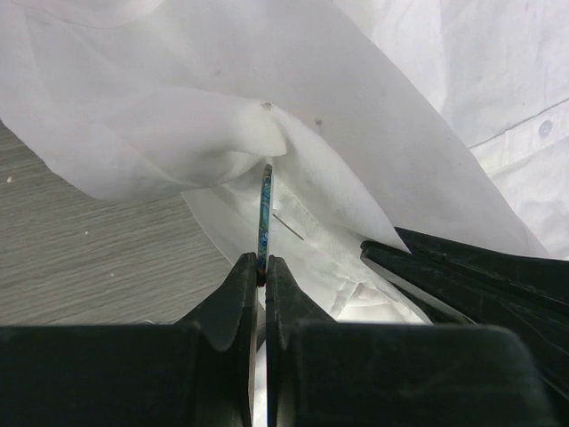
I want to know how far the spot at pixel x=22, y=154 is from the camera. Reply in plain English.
0.183 metres, roughly.
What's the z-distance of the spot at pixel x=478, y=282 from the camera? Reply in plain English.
Somewhere near 0.106 metres.
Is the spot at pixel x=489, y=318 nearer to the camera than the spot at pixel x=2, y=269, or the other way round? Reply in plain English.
I'd say the spot at pixel x=489, y=318.
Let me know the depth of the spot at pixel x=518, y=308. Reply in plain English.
Roughly 0.097 metres from the viewpoint.
